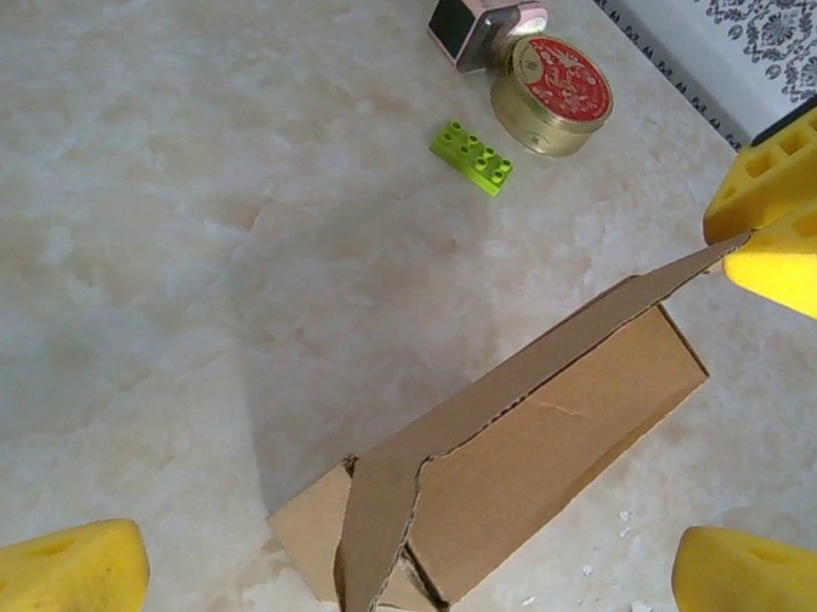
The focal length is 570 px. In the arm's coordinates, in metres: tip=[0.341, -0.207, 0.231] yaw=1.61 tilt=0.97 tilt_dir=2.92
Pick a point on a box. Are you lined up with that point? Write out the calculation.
Box: pixel (404, 506)
Where the gripper would land if it went straight down: (252, 604)
Gap right in the picture ≈ 0.014 m
Gap up in the picture ≈ 0.016 m
Picture right, in the arm's axes = (cos(yaw), sin(yaw)) = (cos(1.61), sin(1.61)) = (-0.039, 0.999)
Picture up, in the arm's axes = (-sin(yaw), cos(yaw)) = (-0.999, -0.039)
Move = gap right · picture right + gap up · picture up = 0.014 · (-0.039, 0.999) + 0.016 · (-0.999, -0.039) = (-0.017, 0.013) m
New position = tip + move = (0.341, -0.207) + (-0.017, 0.013) = (0.324, -0.194) m
Length of the move = √((-0.017)² + 0.013²) = 0.021 m
Lined up (within 0.02 m)? 0.021 ≥ 0.02, so no
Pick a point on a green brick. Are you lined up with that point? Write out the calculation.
Green brick: pixel (458, 146)
Where the gripper would land if it went straight down: (252, 604)
Gap right in the picture ≈ 0.112 m
Gap up in the picture ≈ 0.323 m
Picture right, in the arm's axes = (cos(yaw), sin(yaw)) = (cos(1.61), sin(1.61)) = (-0.039, 0.999)
Picture up, in the arm's axes = (-sin(yaw), cos(yaw)) = (-0.999, -0.039)
Move = gap right · picture right + gap up · picture up = 0.112 · (-0.039, 0.999) + 0.323 · (-0.999, -0.039) = (-0.327, 0.099) m
New position = tip + move = (0.341, -0.207) + (-0.327, 0.099) = (0.014, -0.108) m
Length of the move = √((-0.327)² + 0.099²) = 0.342 m
Lined up (within 0.02 m)? 0.342 ≥ 0.02, so no
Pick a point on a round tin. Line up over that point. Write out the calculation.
Round tin: pixel (550, 92)
Where the gripper would land if it went straight down: (252, 604)
Gap right in the picture ≈ 0.181 m
Gap up in the picture ≈ 0.379 m
Picture right, in the arm's axes = (cos(yaw), sin(yaw)) = (cos(1.61), sin(1.61)) = (-0.039, 0.999)
Picture up, in the arm's axes = (-sin(yaw), cos(yaw)) = (-0.999, -0.039)
Move = gap right · picture right + gap up · picture up = 0.181 · (-0.039, 0.999) + 0.379 · (-0.999, -0.039) = (-0.386, 0.166) m
New position = tip + move = (0.341, -0.207) + (-0.386, 0.166) = (-0.045, -0.041) m
Length of the move = √((-0.386)² + 0.166²) = 0.420 m
Lined up before the move (within 0.02 m)? 0.420 ≥ 0.02, so no
